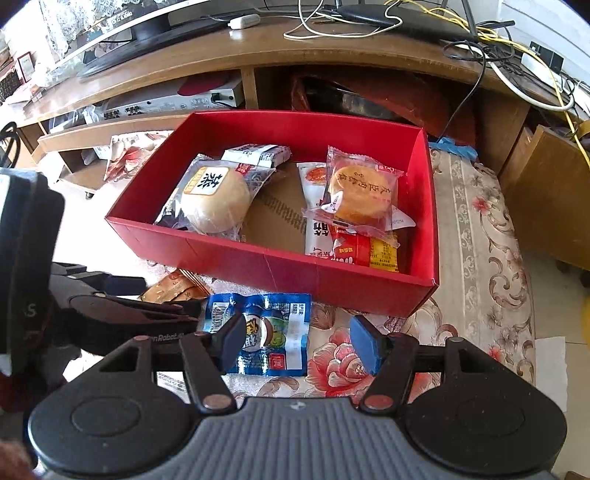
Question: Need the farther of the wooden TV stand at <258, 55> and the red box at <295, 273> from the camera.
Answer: the wooden TV stand

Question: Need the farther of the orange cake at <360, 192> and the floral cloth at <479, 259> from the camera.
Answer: the floral cloth

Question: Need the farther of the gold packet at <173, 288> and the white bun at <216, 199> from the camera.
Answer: the gold packet

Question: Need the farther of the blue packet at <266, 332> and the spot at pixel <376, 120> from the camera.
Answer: the spot at pixel <376, 120>

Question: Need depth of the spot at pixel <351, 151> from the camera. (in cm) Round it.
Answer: around 30 centimetres

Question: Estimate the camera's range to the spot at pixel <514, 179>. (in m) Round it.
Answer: around 0.30 metres

